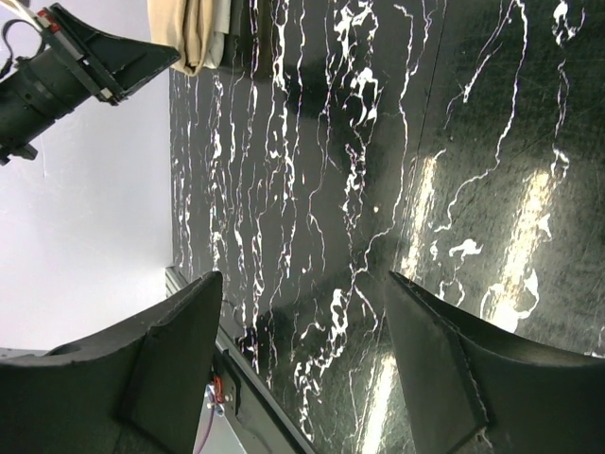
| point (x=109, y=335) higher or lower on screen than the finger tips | lower |
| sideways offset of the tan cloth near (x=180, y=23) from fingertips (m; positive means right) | -0.150 |
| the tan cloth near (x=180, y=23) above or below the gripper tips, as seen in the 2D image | above |
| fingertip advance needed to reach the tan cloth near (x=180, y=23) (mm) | 399 |
